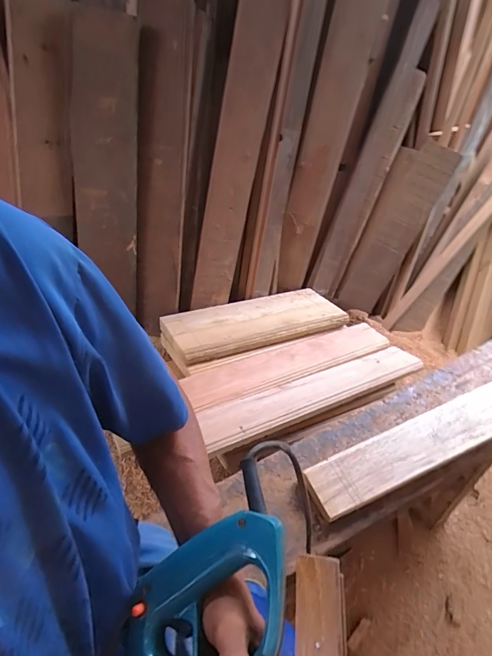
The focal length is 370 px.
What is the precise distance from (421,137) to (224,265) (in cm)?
65.0

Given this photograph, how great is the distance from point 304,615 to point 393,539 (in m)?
0.914

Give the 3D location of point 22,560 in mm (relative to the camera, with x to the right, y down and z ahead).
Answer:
(-139, 145, 233)

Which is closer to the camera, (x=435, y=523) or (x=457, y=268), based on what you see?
(x=435, y=523)

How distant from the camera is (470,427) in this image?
2.216 feet

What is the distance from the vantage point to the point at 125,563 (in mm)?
335

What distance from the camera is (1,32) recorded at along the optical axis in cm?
68.7

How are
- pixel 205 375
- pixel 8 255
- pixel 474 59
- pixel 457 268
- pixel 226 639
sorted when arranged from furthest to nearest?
pixel 457 268 → pixel 474 59 → pixel 205 375 → pixel 226 639 → pixel 8 255

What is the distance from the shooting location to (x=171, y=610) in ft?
1.047

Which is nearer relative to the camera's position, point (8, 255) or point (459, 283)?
point (8, 255)

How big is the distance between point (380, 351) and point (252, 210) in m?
0.539

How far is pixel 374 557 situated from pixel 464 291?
88.0 centimetres

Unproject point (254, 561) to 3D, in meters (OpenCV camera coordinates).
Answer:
(0.008, 0.200, 0.320)

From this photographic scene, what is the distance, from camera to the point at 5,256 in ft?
0.683

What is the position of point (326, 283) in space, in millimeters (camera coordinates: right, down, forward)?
(258, -143, 1199)

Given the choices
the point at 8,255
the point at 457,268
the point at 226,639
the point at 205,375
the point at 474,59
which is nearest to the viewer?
the point at 8,255

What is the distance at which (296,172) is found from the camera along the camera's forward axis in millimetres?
1036

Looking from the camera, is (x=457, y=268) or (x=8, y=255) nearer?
(x=8, y=255)

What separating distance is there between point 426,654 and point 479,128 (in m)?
1.354

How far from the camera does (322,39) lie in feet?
3.411

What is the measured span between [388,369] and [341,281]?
1.156 feet

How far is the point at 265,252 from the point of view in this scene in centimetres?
112.4

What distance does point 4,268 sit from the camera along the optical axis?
0.208m
